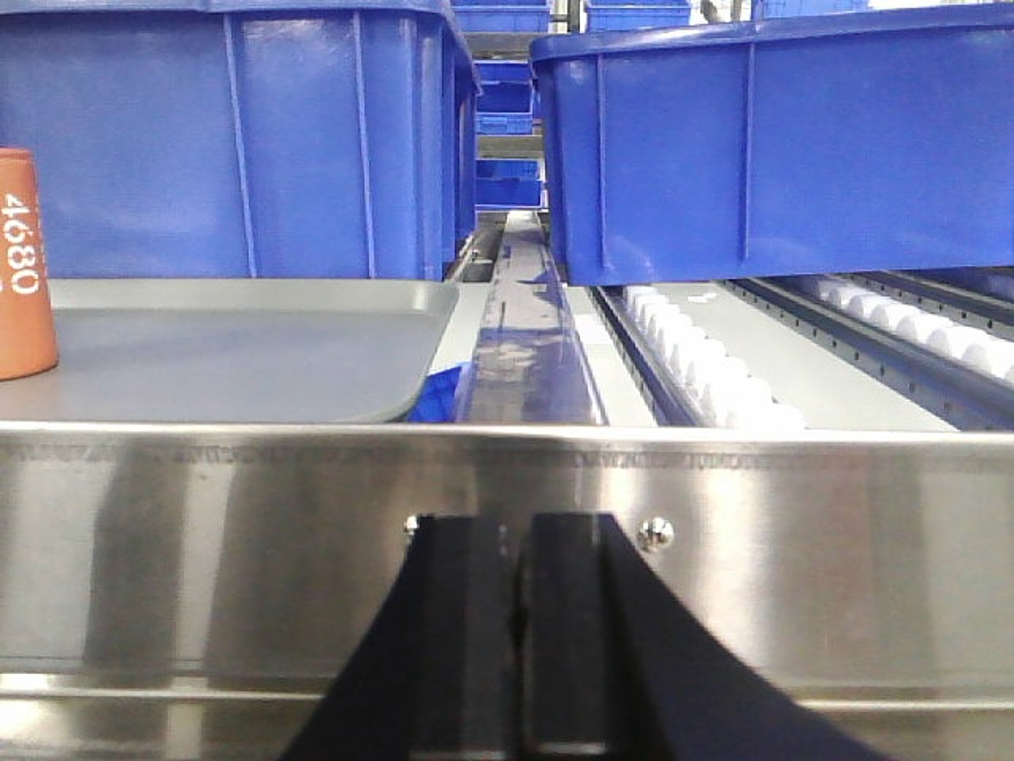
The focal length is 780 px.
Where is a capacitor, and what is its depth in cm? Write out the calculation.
Position in the image: (24, 262)
Edges: (29, 152), (29, 374)
Span in the image = 374 - 152 = 222 px
Real span ≈ 8.2 cm
Distance = focal length · real span / span in the image = 780 · 8.2 / 222 = 28.8 cm
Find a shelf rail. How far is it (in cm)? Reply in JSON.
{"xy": [761, 555], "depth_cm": 18.1}
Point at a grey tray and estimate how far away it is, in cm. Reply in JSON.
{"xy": [240, 357], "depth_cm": 33.3}
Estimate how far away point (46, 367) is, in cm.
30.7
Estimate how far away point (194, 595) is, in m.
0.185
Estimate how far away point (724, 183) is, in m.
0.564
